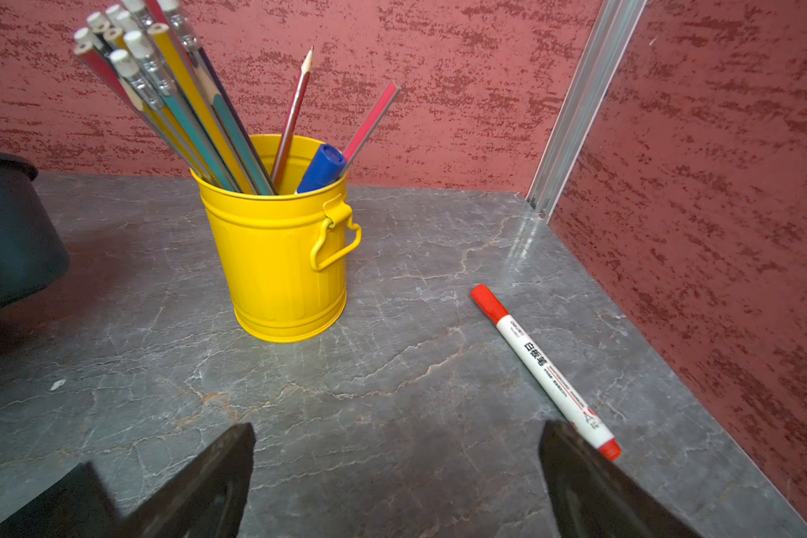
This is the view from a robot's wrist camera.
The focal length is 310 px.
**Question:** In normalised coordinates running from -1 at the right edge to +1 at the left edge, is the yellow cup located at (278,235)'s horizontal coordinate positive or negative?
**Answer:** positive

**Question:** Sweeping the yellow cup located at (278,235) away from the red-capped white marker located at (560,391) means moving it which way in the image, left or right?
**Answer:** left

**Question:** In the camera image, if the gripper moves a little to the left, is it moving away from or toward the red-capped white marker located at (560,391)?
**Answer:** away from

